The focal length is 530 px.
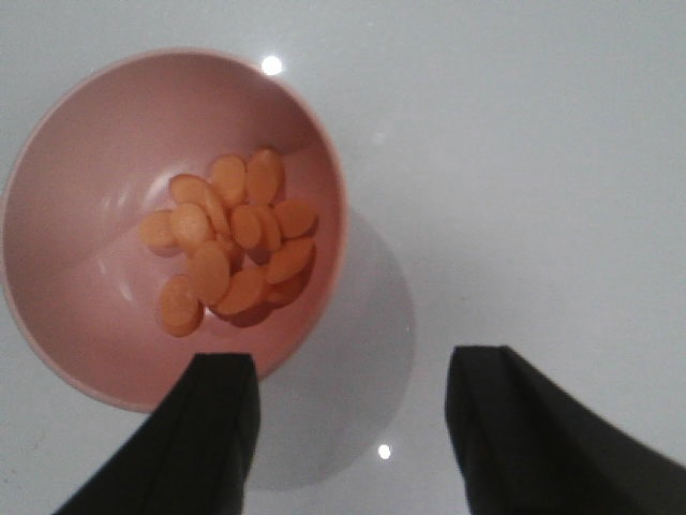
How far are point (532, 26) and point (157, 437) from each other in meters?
0.25

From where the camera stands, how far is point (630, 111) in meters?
0.24

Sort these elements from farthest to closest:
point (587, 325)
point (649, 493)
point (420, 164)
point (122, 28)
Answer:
1. point (122, 28)
2. point (420, 164)
3. point (587, 325)
4. point (649, 493)

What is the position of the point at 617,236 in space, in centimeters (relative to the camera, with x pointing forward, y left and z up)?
(22.9, -12.0, 0.4)

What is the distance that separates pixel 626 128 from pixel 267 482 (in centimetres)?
22.2

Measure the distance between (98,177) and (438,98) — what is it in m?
0.16

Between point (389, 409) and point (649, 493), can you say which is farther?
point (389, 409)

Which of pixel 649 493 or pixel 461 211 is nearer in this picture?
pixel 649 493

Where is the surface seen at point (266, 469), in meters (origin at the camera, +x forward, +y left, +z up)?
(0.231, 0.032, -0.097)

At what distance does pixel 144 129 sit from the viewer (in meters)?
0.23

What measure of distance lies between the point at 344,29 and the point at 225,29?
6.3 centimetres

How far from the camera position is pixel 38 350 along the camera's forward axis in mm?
203

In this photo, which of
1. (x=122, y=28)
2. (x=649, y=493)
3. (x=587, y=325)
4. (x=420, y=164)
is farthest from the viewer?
(x=122, y=28)

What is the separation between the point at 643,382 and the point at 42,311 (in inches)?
9.64

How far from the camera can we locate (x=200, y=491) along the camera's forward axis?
87mm

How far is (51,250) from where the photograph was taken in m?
0.22

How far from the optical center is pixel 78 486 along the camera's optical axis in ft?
0.79

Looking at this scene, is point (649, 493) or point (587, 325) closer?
point (649, 493)

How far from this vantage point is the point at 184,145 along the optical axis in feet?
0.76

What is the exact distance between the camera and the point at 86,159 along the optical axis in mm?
224

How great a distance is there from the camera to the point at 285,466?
0.754 ft

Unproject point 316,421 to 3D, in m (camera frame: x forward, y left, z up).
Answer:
(0.231, 0.010, -0.077)

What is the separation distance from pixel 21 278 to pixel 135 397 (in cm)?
6.7
